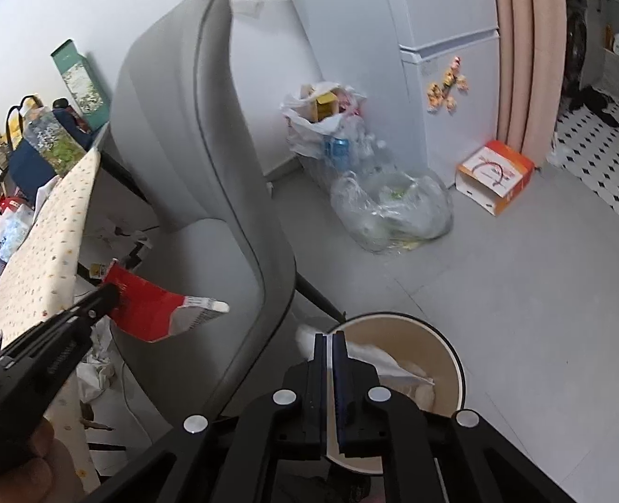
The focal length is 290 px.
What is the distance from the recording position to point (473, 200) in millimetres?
931

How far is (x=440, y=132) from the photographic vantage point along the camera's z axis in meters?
0.762

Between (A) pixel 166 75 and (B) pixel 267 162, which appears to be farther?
(B) pixel 267 162

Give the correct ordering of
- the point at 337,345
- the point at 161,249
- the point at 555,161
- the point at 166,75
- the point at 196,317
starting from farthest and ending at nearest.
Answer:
the point at 555,161 > the point at 161,249 > the point at 166,75 > the point at 196,317 > the point at 337,345

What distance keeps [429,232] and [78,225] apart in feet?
2.783

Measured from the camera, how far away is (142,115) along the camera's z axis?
0.480 meters

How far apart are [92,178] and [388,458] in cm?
55.6

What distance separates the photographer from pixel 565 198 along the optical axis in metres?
0.783

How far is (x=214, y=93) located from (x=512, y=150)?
3.615 ft

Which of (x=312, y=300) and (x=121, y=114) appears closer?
(x=121, y=114)

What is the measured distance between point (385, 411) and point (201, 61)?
326 millimetres

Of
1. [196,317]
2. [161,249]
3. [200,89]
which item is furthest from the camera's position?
[161,249]

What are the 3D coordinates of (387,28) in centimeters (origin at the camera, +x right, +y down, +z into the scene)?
(18.7, -57.1, 54.5)

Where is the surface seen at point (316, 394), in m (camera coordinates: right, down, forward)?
(0.002, 0.045, 0.082)

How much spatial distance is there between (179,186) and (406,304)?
70.4cm

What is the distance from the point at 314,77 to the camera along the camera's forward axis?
3.380 feet

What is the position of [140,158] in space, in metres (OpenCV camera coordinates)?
(-0.380, -0.212, 0.537)

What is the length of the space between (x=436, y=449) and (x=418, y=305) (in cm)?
80.8

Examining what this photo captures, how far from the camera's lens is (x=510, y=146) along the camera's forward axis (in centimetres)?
88.8

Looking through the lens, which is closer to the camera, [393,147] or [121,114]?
[121,114]

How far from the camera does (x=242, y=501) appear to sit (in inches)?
1.60

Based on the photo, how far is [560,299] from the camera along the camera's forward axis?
0.630 metres

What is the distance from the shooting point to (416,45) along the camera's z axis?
1.724 ft
